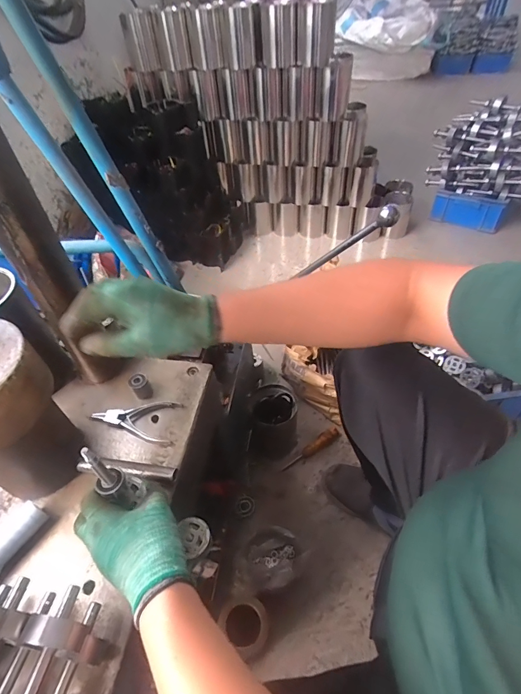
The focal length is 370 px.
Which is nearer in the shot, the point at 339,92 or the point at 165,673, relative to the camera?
the point at 165,673

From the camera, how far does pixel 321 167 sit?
149.9cm

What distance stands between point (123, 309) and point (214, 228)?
122.3 cm

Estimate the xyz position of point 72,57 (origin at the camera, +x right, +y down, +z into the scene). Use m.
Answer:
(-0.712, -1.097, 1.423)

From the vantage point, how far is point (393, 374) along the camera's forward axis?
0.516m

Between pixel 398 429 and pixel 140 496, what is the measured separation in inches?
13.89

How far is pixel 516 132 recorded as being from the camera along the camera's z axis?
1378mm

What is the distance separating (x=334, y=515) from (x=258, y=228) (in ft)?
4.242

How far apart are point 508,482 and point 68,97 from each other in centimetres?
64.4

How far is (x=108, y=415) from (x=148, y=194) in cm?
117.9

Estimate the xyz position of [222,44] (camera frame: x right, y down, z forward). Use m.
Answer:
(-0.132, -1.055, 1.310)

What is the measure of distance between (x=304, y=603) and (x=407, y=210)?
4.767ft

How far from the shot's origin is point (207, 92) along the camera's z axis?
1.413 m

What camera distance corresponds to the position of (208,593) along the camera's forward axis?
2.545 ft

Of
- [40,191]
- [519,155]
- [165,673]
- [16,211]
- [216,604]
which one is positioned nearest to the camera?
[165,673]

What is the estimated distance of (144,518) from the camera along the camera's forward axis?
38.4 centimetres

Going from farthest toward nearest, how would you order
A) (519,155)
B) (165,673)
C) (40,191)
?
(519,155) > (40,191) > (165,673)

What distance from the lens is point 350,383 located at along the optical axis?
531 mm

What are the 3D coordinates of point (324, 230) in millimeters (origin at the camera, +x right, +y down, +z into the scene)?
(292, -533, 1711)

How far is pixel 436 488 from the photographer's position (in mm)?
450

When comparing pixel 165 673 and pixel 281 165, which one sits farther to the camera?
pixel 281 165

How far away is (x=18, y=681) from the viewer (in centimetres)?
37.2

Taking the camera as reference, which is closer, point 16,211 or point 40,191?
point 16,211
